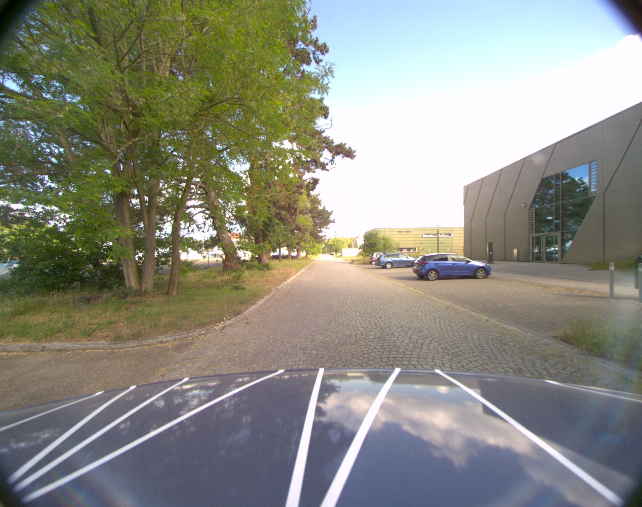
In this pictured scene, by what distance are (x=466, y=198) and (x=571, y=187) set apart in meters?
23.1

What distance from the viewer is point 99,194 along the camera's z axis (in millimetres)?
2830

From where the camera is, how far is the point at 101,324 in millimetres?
4876

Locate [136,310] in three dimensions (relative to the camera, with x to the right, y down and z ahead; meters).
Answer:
(-4.95, 1.44, 6.01)

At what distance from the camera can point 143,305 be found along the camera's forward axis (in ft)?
20.8

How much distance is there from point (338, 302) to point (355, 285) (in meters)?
4.10

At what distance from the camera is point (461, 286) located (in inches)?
424

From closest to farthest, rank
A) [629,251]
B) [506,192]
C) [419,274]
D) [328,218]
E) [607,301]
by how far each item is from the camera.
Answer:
1. [607,301]
2. [419,274]
3. [629,251]
4. [506,192]
5. [328,218]

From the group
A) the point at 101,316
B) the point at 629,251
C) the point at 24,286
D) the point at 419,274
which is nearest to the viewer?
the point at 101,316

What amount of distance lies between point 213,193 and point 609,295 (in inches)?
495

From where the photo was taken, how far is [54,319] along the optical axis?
5240mm

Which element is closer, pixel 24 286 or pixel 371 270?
pixel 24 286

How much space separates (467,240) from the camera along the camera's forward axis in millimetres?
30012

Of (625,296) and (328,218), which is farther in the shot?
(328,218)

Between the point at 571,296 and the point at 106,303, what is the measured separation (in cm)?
1475

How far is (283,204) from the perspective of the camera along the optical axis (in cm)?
1186

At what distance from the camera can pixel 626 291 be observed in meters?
8.03

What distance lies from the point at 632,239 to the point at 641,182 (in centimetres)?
341

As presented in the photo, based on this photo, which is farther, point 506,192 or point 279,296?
point 506,192

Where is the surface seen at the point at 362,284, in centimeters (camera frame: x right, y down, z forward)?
(211, 148, 1190)

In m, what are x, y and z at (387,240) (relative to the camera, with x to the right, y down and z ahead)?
(20.16, -4.82, 69.38)

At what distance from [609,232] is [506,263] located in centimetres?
693

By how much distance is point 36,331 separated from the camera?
4498 millimetres
